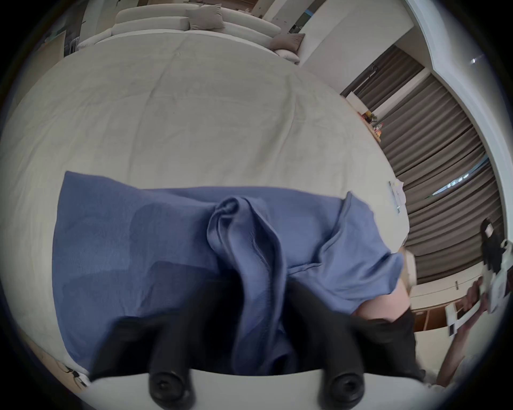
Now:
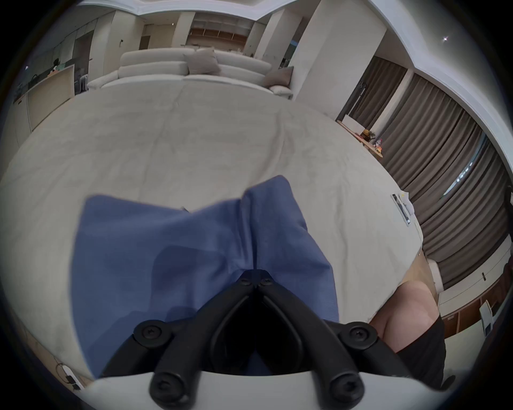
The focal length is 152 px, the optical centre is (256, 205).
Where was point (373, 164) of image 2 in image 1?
[375, 147]
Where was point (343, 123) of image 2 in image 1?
[347, 99]
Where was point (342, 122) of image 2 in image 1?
[347, 98]
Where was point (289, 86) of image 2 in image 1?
[297, 53]
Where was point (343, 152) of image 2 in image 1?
[348, 128]
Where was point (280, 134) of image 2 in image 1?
[290, 98]
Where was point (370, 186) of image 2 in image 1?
[371, 168]
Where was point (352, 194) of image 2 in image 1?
[355, 174]
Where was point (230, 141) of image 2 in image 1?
[239, 97]
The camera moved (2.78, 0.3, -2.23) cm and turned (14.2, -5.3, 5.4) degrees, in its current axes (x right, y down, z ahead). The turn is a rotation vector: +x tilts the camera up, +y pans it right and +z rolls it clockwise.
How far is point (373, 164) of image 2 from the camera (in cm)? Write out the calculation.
In image 1: (375, 147)
Lens distortion: too large to triangulate
Depth by eye ≈ 60.2 cm
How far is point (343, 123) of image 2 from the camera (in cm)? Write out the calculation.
In image 1: (347, 99)
Lens distortion: too large to triangulate
Depth by eye ≈ 161.3 cm
